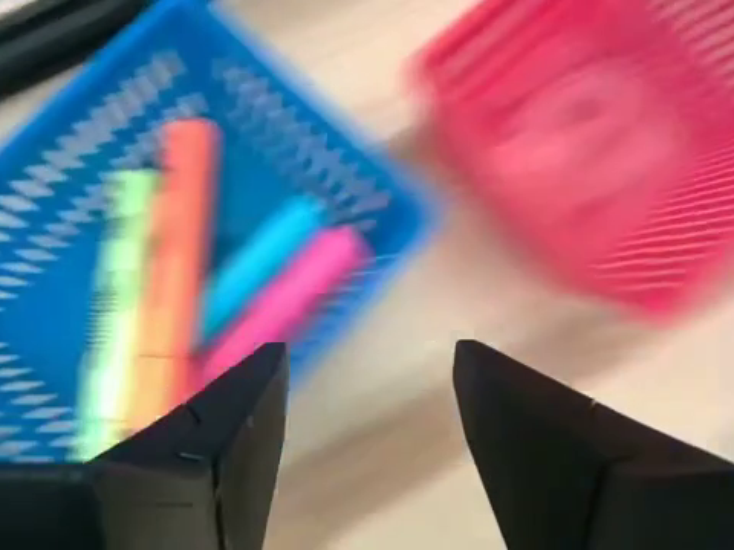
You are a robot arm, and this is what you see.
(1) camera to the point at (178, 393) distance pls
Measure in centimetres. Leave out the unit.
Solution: 15.6
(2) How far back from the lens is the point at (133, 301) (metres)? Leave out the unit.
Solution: 0.161
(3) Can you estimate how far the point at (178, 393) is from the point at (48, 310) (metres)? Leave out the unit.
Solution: 0.072
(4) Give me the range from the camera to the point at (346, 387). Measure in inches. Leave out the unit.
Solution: 7.8
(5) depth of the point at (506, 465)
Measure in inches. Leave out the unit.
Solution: 3.3
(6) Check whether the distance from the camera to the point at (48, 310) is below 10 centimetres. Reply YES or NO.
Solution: NO
